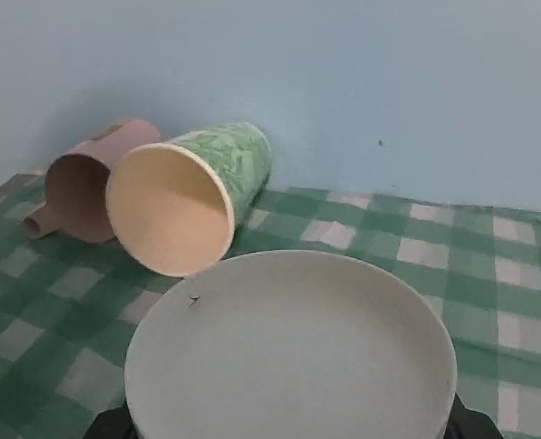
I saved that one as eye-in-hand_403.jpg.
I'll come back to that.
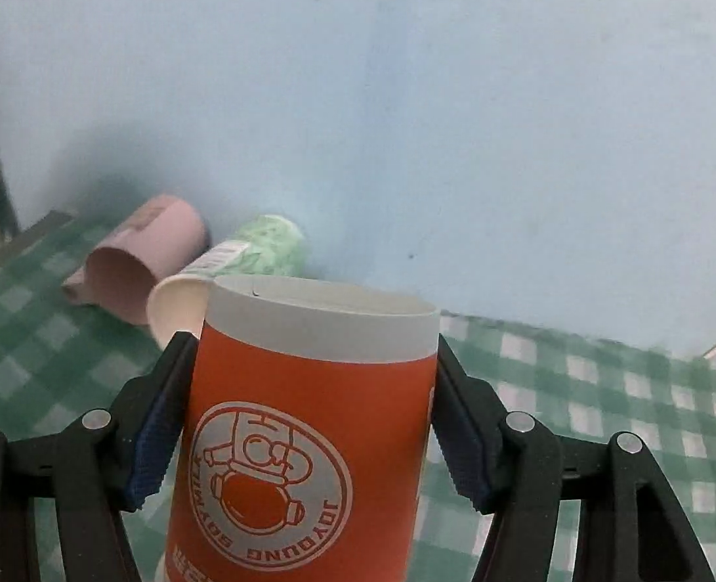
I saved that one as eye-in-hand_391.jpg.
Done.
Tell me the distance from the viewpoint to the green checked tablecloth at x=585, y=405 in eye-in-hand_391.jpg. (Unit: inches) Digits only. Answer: 11.5
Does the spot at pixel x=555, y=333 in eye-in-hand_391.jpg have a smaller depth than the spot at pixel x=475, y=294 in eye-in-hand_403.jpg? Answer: No
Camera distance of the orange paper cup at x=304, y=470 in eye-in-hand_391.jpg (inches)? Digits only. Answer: 3.0
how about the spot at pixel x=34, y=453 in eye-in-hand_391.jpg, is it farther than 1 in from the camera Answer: Yes
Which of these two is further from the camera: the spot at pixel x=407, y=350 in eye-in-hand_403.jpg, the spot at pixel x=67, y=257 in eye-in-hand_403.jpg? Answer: spot at pixel x=67, y=257 in eye-in-hand_403.jpg
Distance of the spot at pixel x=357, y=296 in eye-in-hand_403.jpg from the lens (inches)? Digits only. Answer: 3.3
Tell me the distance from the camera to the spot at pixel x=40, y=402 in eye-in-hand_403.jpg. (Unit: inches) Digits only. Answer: 7.0
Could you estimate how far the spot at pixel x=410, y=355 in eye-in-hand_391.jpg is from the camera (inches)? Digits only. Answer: 3.5
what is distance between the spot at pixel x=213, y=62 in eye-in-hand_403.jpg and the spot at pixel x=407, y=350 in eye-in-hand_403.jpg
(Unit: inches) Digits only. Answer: 12.4
